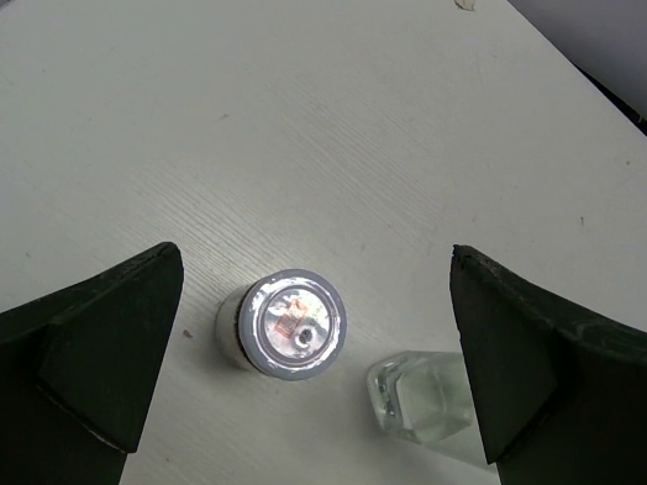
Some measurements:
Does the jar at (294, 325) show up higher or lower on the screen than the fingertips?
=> Lower.
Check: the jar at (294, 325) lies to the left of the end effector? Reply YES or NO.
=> YES.
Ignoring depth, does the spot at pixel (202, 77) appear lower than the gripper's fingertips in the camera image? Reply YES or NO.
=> NO.
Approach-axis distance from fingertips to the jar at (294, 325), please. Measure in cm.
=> About 3cm.
